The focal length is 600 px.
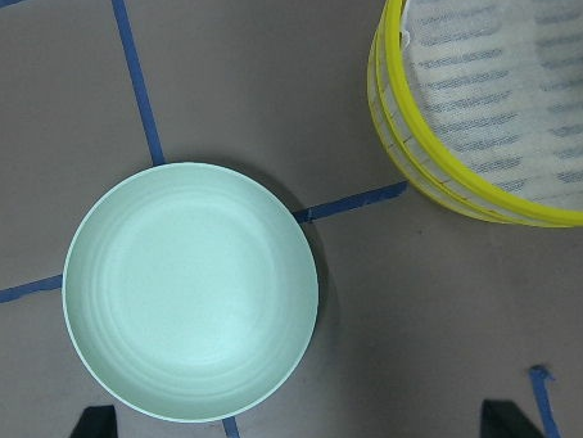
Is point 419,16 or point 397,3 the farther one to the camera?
point 419,16

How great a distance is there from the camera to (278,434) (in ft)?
1.576

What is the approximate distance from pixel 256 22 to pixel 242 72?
0.042 meters

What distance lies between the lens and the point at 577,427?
473 mm

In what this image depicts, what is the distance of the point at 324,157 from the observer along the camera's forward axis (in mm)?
478

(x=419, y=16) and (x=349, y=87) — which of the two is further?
(x=349, y=87)

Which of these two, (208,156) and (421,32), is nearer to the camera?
(421,32)

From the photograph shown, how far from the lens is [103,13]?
1.581 feet

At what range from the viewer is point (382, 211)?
476 millimetres

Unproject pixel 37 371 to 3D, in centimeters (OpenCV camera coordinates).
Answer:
(-21.1, 12.8, 48.6)

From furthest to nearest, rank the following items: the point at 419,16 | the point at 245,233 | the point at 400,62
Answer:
the point at 245,233
the point at 419,16
the point at 400,62

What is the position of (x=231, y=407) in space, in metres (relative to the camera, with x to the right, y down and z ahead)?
(-0.046, 0.146, 0.462)

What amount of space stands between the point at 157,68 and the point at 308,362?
0.880 ft

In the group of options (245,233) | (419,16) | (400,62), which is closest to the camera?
(400,62)

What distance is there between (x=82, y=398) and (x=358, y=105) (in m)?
0.329

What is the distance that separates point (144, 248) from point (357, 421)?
0.218 m

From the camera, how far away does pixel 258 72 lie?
0.478m

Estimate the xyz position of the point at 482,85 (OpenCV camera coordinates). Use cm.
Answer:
(12.1, -8.5, 38.6)

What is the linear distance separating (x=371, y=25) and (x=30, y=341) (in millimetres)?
381

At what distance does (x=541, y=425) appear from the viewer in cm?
47.4

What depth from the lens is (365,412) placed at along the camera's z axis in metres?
0.478

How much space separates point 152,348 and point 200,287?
64 mm

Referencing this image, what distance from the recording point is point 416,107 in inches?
13.79
